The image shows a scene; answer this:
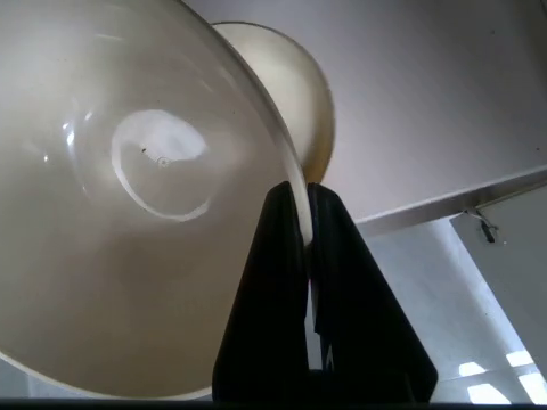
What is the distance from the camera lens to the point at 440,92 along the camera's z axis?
0.235 m

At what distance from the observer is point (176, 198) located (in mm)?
181

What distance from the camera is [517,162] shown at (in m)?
0.219

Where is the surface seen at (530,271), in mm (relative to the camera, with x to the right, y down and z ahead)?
(238, 62, 341)

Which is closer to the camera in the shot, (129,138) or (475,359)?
(129,138)

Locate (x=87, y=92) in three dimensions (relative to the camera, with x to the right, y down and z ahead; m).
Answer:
(-0.082, -0.050, 0.163)

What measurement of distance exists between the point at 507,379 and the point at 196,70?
655 millimetres

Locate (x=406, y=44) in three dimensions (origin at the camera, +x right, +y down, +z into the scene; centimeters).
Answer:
(8.7, -10.6, 24.3)

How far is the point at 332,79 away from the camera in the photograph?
255 millimetres

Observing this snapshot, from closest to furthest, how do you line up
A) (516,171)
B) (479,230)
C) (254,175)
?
(254,175) → (516,171) → (479,230)

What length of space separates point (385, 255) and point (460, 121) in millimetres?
417

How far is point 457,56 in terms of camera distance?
234 mm

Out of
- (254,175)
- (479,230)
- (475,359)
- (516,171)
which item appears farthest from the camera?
(475,359)

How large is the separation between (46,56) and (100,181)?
60 millimetres

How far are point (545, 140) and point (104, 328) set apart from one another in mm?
259

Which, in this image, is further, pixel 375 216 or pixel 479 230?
pixel 479 230

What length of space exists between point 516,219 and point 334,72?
0.210 m

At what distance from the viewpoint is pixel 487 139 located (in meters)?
0.225

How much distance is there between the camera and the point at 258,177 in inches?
6.03

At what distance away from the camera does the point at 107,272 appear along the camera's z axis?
180mm

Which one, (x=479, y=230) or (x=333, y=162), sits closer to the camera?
(x=333, y=162)

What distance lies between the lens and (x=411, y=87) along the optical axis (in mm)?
239

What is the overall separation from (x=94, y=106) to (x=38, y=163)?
3.7 centimetres
